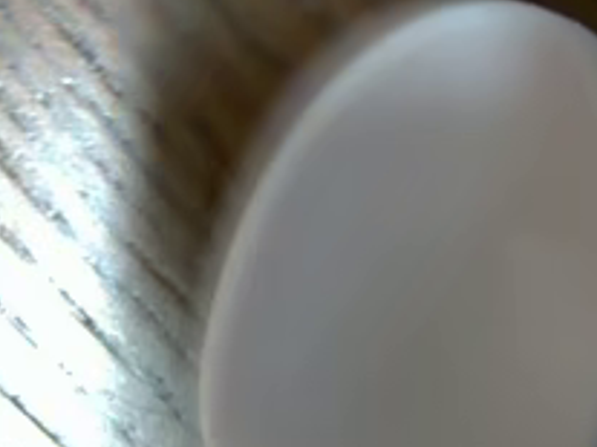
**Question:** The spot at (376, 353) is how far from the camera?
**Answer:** It's 7.4 centimeters away.

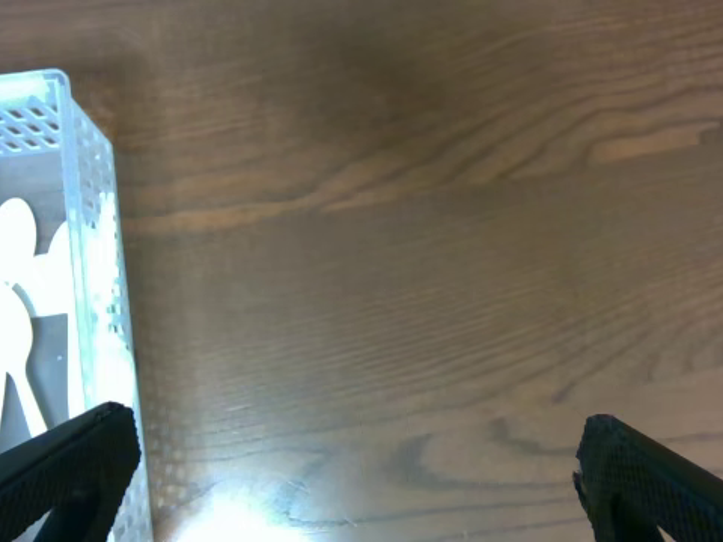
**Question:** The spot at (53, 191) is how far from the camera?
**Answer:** It's 36.2 centimeters away.

